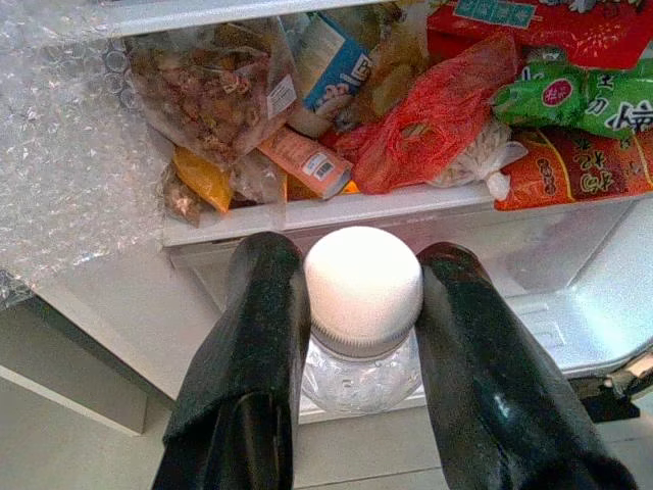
From where the picture was taken, the point at column 187, row 125 is about 14.5 inches away.
From where the picture was taken, the point at column 617, row 157 is about 16.8 inches away.
From where the picture was taken, the point at column 349, row 57 is about 16.7 inches away.
From where the picture was taken, the point at column 239, row 138 is about 15.3 inches away.
From where the picture was taken, the point at column 349, row 397 is about 4.4 inches away.
From where the picture was taken, the point at column 591, row 76 is about 15.1 inches away.
